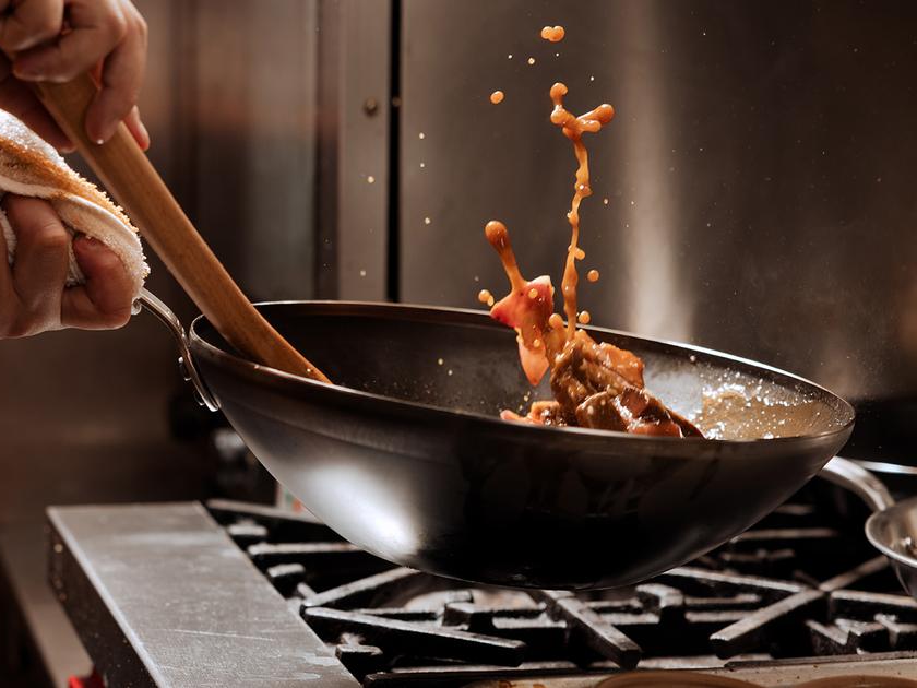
How far is the wok located at (492, 470) from where the picture was taken?
A: 183 cm
B: 85 cm
B
the depth at the piece of meat located at (611, 391)?
A: 99 cm
B: 199 cm
A
What's the straight distance from the wok rim located at (491, 419) over to the spot at pixel (908, 193)?
A: 46 cm
B: 78 cm
A
Depth to the wooden utensil located at (171, 230), please.
A: 96 cm
B: 159 cm
A
Please report the distance between the lens and the spot at pixel (545, 362).
A: 210 cm
B: 107 cm
C: 55 cm
B
how far past the spot at pixel (598, 517) is the spot at pixel (908, 193), depth-wise
A: 31 cm
B: 46 cm
C: 14 cm
D: 21 cm
A
From the camera's point of view, is the wok rim located at (491, 419) more than 40 cm away?
A: Yes
B: No
A
